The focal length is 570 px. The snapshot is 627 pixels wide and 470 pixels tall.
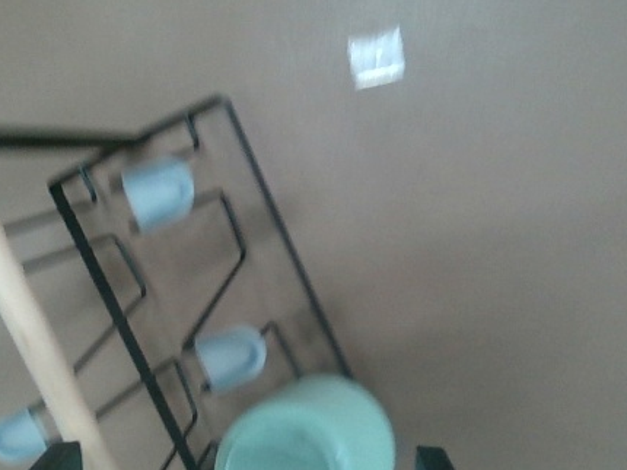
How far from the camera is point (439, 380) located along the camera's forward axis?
355 millimetres

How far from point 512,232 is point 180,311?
8.44 inches

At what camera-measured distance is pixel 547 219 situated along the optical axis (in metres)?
0.332

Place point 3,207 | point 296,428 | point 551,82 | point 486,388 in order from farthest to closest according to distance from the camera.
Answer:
1. point 3,207
2. point 486,388
3. point 551,82
4. point 296,428

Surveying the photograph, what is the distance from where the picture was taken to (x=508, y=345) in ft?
1.137

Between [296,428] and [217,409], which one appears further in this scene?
[217,409]

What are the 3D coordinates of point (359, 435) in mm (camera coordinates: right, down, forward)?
(20, 89, 248)

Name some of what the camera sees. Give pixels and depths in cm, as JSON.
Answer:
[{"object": "handle", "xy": [41, 337], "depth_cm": 18.3}]

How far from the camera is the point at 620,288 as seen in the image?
333mm

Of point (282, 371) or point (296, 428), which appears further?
point (282, 371)

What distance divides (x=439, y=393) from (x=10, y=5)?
1.202 ft

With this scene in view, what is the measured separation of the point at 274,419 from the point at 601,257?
8.67 inches

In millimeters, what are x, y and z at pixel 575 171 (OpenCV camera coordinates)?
(148, -36, 326)

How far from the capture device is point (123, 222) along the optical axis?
36.4 cm

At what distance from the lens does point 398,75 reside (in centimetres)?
33.0

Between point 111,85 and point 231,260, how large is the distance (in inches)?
5.25

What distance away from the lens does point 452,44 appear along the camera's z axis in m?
0.324

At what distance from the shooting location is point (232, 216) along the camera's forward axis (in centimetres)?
35.4
